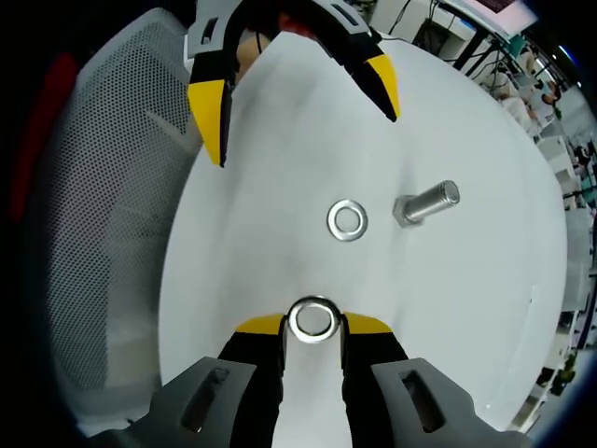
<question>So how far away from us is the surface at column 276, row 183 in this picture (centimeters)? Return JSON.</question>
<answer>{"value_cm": 17.0}</answer>
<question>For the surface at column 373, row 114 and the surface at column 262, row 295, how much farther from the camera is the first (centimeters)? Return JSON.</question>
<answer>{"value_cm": 3.3}</answer>
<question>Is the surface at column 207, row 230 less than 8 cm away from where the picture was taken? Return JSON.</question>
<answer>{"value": false}</answer>
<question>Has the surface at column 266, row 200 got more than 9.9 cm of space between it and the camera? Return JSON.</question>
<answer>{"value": true}</answer>
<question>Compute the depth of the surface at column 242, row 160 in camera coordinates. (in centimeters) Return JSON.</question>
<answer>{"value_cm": 17.3}</answer>
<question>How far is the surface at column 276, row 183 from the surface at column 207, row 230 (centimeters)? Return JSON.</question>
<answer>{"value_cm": 7.5}</answer>
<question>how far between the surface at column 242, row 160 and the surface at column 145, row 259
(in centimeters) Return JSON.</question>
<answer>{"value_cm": 16.4}</answer>
